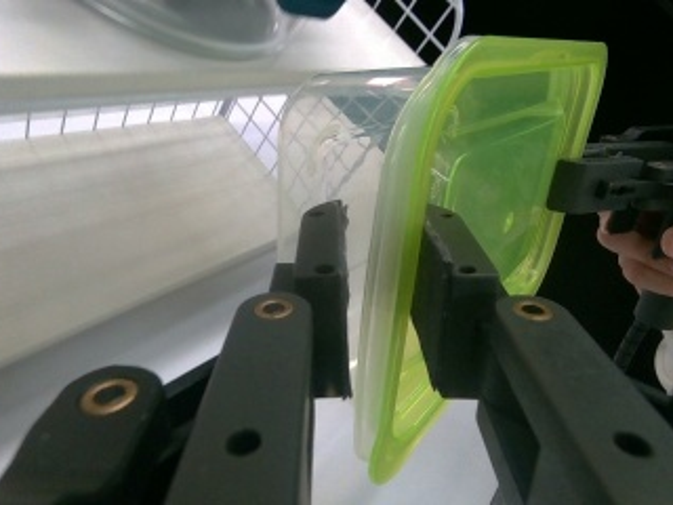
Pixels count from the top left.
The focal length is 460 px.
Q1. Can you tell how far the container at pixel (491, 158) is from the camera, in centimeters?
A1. 17.8 centimetres.

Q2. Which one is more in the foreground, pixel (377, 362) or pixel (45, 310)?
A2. Pixel (377, 362).

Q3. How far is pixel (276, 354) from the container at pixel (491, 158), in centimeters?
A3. 14.2 centimetres.

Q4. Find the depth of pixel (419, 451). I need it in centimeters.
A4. 38.2 centimetres.

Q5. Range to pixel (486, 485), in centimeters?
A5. 39.7 centimetres.

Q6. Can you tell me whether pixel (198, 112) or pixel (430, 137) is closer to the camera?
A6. Pixel (430, 137).

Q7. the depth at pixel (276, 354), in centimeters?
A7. 6.5 centimetres.

